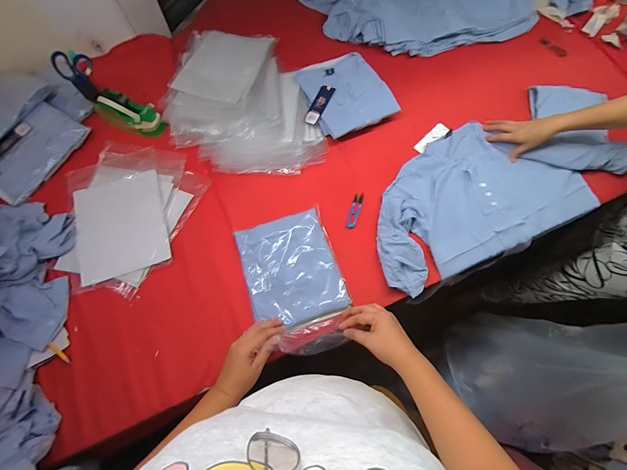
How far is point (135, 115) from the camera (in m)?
0.724
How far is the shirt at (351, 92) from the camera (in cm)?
80.0
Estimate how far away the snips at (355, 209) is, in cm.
72.0
